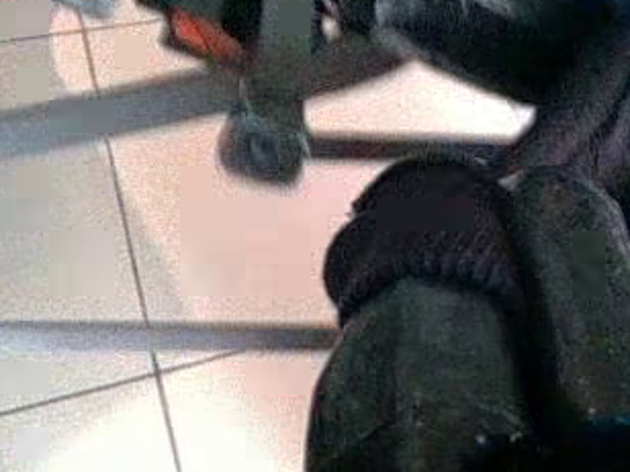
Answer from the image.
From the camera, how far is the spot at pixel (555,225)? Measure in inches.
2.9 inches.
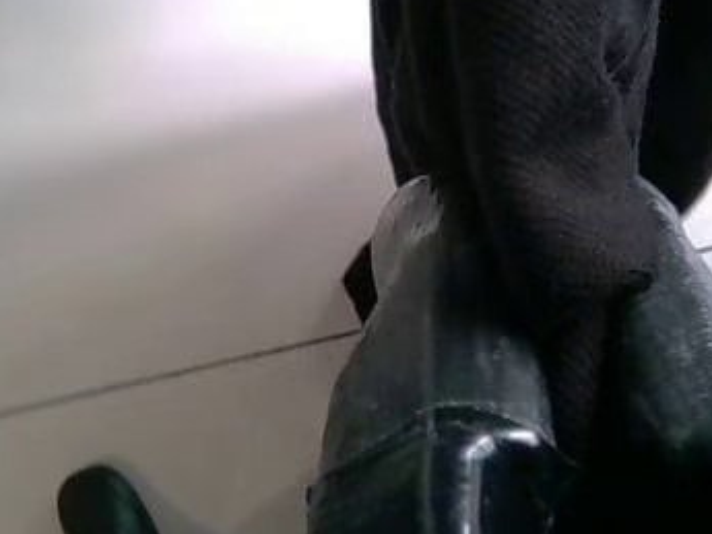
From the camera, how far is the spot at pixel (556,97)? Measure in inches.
2.4 inches.
